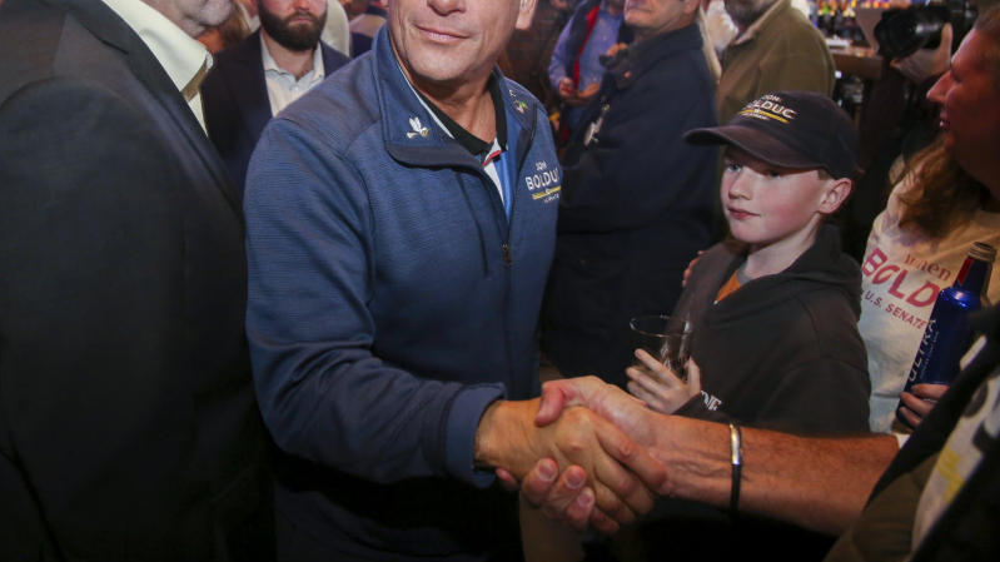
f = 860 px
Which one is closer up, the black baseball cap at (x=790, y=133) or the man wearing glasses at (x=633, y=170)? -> The black baseball cap
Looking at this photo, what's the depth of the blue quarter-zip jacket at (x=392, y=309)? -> 1.08 m
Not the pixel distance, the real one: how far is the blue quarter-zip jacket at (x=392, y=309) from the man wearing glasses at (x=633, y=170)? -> 0.86 m
